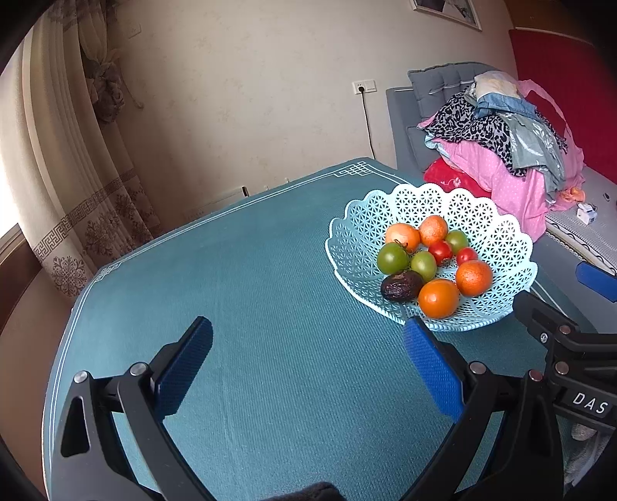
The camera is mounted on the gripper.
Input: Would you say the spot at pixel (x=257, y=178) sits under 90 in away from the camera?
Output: Yes.
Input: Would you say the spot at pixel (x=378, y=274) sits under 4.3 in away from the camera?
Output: No.
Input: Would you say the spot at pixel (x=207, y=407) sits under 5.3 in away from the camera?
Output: No.
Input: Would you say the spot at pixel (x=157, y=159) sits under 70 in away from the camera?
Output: Yes.
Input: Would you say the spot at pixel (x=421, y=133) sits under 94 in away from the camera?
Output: Yes.
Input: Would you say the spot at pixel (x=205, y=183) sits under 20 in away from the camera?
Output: No.
